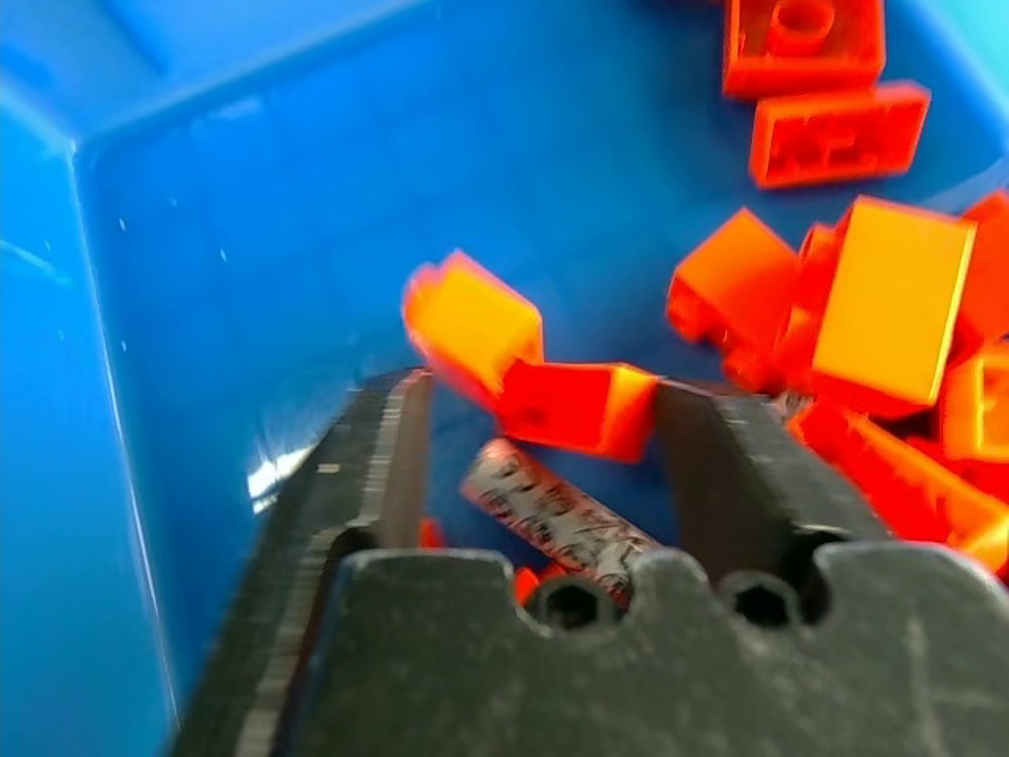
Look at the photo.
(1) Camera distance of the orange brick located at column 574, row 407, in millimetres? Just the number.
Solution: 105
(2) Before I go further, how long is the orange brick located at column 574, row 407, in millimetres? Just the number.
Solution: 28
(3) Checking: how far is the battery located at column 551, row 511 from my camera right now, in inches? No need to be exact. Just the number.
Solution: 4
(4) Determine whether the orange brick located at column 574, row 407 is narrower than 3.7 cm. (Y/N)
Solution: Y
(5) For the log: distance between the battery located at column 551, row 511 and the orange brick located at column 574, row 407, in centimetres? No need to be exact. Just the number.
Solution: 2
